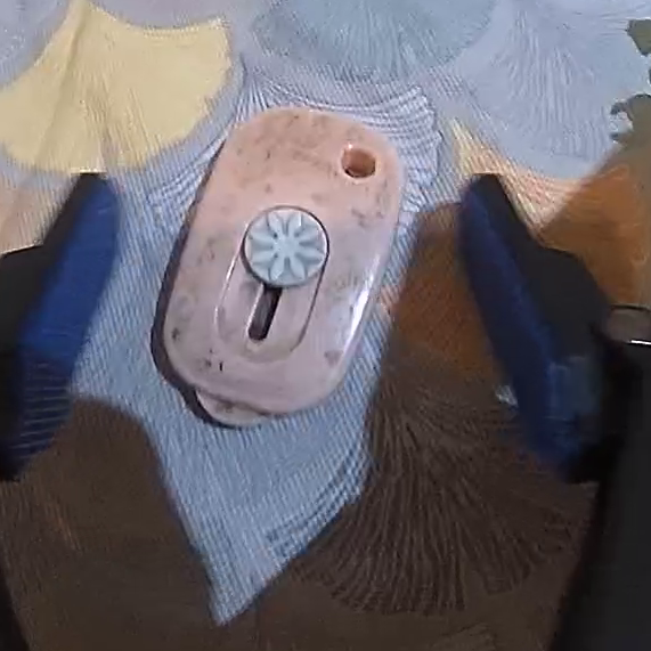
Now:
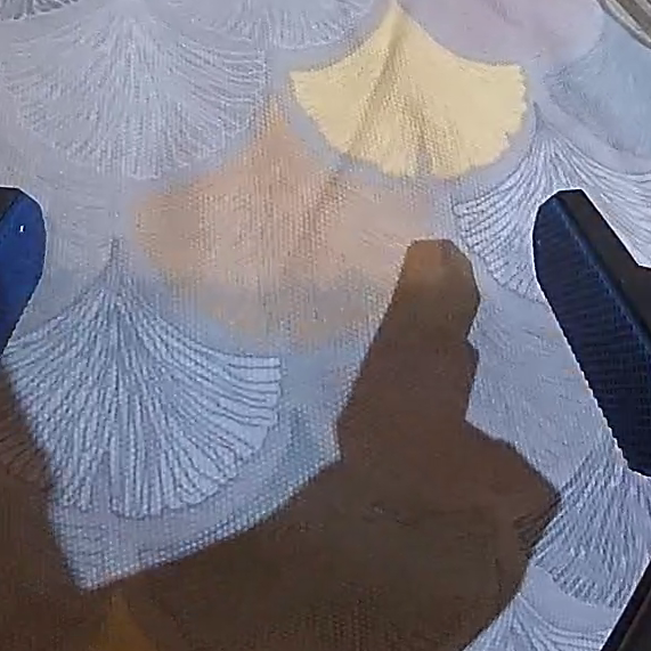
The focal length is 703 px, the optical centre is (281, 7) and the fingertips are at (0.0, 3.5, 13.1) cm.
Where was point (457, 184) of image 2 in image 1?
[149, 169]
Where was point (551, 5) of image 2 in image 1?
out of view
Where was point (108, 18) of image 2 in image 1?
out of view
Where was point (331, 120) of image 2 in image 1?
[16, 136]
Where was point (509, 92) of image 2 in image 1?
[208, 52]
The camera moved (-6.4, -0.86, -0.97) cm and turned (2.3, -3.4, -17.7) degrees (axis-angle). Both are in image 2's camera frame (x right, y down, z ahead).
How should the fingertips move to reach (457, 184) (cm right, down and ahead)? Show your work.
In image 1: (149, 169)
Lens distortion: small
With the camera's turn undone = (149, 169) rotated by (-2.3, 3.4, 17.7) degrees = (143, 155)
Parallax in x = 143 − 457 = -314 px
Pixels from centre = 143 − 281 = -138 px
Depth = (focal length × move right − pixels from centre × move ahead) ÷ parallax = (703 × (-6.4) − (-138) × (-0.97)) ÷ (-314) = (-4499.2 − 133.86) ÷ (-314) = -4633.06 ÷ (-314) = 14.8 cm
Right of the camera ≈ 3.9 cm
Down from the camera ≈ 3.9 cm
From the fingertips = (right, down, depth) − fingertips = (3.9, 3.9, 14.8) − (0.0, 3.5, 13.1) = (3.9, 0.4, 1.7) cm
Between the fingers? maybe
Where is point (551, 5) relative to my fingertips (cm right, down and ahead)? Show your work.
In image 1: out of view, so can't triangulate
Depth ≈ 17.9 cm
Right of the camera ≈ 7.2 cm
Down from the camera ≈ -0.1 cm
From the fingertips = (right, down, depth) − fingertips = (7.2, -0.1, 17.9) − (0.0, 3.5, 13.1) = (7.2, -3.6, 4.8) cm
Between the fingers? no
